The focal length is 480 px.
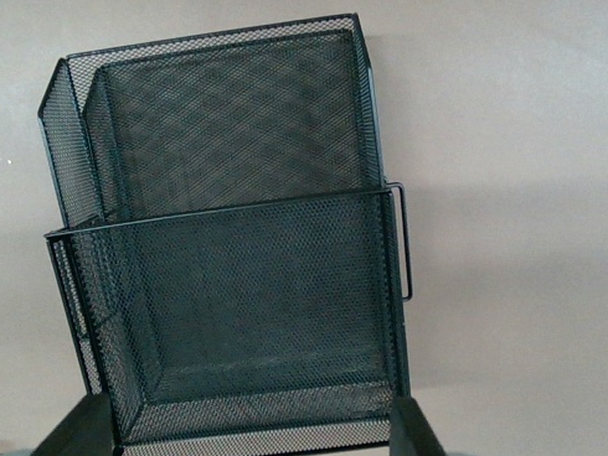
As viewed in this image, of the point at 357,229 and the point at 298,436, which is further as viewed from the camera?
the point at 357,229

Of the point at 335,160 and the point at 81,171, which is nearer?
the point at 81,171

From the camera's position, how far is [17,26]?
446 millimetres

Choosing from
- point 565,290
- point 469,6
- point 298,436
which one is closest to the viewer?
point 298,436

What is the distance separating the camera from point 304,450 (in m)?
0.366

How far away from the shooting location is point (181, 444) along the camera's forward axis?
0.382 metres

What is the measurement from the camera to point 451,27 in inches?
17.76

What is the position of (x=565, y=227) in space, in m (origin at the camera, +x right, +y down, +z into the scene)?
(0.262, -0.001, 0.489)

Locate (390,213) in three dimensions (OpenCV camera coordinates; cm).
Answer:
(6.1, -1.0, 34.5)

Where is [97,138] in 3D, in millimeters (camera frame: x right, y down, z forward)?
(-187, -81, 427)

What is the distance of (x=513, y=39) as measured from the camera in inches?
17.84

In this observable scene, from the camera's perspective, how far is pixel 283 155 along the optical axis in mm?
472

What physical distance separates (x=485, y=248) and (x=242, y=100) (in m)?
0.284

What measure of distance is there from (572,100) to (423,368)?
0.306 metres

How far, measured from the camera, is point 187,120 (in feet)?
1.523

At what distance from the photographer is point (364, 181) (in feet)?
1.562

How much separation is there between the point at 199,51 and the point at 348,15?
14.5cm

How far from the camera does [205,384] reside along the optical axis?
1.635ft

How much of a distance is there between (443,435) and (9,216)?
1.717 ft

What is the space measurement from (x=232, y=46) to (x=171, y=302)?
26.2cm

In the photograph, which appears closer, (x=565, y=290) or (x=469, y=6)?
(x=469, y=6)

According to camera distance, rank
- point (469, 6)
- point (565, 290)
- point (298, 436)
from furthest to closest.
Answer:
1. point (565, 290)
2. point (469, 6)
3. point (298, 436)

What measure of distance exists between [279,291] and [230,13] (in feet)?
0.902
